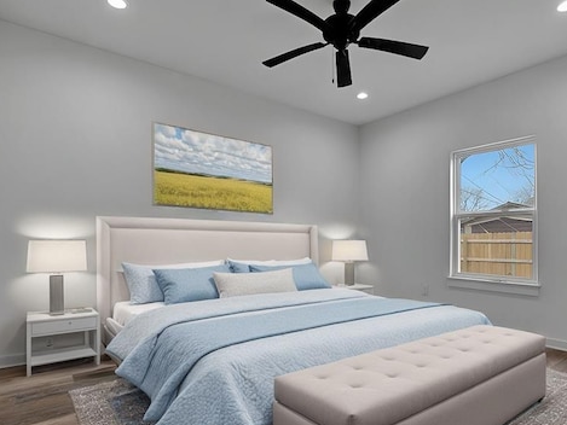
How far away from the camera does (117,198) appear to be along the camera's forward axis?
3.84 meters

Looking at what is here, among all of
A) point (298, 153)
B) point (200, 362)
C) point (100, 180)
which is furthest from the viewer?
point (298, 153)

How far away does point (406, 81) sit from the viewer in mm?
4283

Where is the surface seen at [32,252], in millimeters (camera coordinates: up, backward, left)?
(-333, -3146, 1998)

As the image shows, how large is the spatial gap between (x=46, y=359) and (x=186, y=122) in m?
2.60

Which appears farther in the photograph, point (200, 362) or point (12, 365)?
point (12, 365)

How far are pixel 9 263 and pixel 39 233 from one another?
33 cm

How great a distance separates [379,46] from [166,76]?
7.89 ft

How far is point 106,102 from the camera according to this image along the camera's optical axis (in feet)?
12.7

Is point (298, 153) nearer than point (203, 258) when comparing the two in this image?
No

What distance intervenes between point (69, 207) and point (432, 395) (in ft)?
11.2

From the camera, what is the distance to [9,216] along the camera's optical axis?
335 centimetres

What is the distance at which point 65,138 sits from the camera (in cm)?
364

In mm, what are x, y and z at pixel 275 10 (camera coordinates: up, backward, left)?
(1560, -3093, 56)

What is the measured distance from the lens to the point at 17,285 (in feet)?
11.0

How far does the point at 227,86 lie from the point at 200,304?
8.99 feet

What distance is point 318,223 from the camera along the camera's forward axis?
5260 millimetres

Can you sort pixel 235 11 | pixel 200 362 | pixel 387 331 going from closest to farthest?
pixel 200 362
pixel 387 331
pixel 235 11

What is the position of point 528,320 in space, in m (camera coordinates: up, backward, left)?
(-1.12, -3.75, -2.55)

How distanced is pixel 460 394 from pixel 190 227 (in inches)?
122

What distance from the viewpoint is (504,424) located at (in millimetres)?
2037

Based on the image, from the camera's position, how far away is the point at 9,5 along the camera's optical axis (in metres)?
3.21

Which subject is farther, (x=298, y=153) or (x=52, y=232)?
(x=298, y=153)
